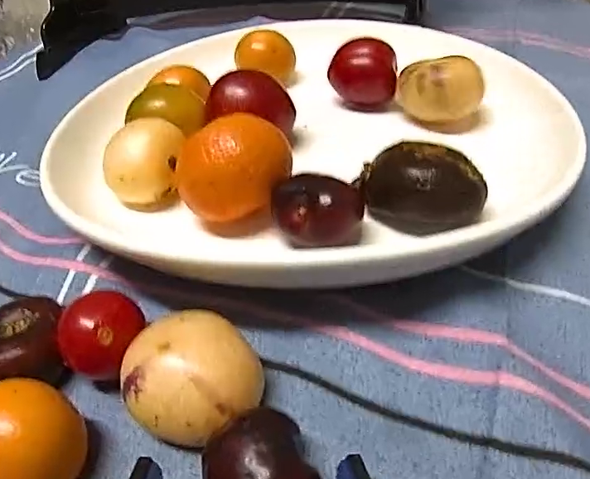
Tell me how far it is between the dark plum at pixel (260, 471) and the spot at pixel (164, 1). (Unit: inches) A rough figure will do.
18 in.
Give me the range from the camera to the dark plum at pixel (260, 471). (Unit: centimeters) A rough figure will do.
11 cm.
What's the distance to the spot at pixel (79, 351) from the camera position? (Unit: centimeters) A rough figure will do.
15 cm.
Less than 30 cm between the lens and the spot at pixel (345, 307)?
Yes.
